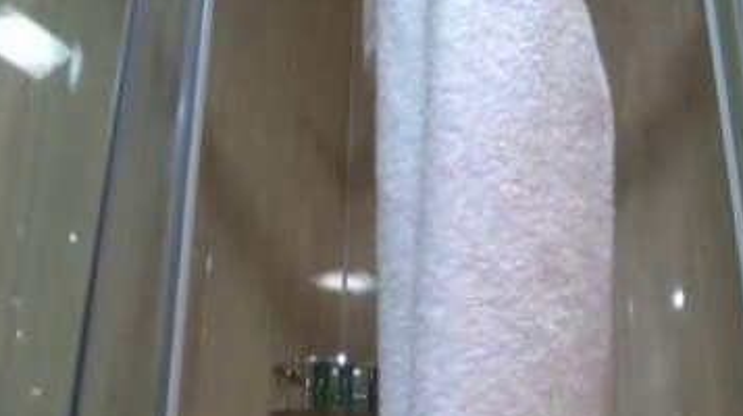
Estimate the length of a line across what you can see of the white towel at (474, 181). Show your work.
Physical size ≈ 14.5 cm
Opposite edges: (378, 184), (611, 177)
Size in pixels = sqrt((611 - 378)^2 + (184 - 177)^2) = 233 px
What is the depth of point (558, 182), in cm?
33.7
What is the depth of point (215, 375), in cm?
115.5
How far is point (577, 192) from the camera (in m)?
0.342
